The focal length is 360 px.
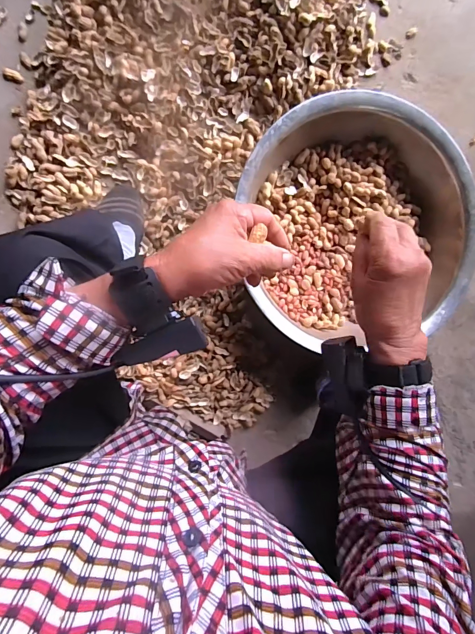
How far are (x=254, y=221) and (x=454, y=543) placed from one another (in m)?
0.316

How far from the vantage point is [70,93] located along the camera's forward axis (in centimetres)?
65.4

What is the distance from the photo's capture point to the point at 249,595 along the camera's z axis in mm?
224

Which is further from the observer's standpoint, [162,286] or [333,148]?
[333,148]

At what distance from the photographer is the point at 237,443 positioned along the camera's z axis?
2.511ft

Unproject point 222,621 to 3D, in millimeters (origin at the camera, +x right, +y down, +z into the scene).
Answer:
(-7, 173, 204)

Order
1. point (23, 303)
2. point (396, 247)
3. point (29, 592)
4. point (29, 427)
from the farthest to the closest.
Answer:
point (29, 427), point (396, 247), point (23, 303), point (29, 592)

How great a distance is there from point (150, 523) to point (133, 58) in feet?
2.420

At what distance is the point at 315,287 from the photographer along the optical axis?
692 mm

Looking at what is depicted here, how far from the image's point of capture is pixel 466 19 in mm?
709

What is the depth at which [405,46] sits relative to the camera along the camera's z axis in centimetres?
72.3

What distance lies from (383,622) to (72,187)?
750mm

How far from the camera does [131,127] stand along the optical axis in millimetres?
680

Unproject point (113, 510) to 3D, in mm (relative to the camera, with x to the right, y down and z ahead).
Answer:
(-81, 129, 246)

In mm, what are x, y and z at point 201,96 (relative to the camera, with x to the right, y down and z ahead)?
(-64, -418, 689)

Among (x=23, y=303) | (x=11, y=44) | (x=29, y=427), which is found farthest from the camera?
(x=11, y=44)

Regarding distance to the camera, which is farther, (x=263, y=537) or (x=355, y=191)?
(x=355, y=191)

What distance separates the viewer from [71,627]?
172mm

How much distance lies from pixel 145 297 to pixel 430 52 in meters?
0.847

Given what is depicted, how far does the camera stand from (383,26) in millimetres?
714

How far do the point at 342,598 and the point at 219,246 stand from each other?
0.892 feet

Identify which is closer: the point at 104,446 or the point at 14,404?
the point at 14,404

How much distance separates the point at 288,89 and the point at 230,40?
0.134 meters
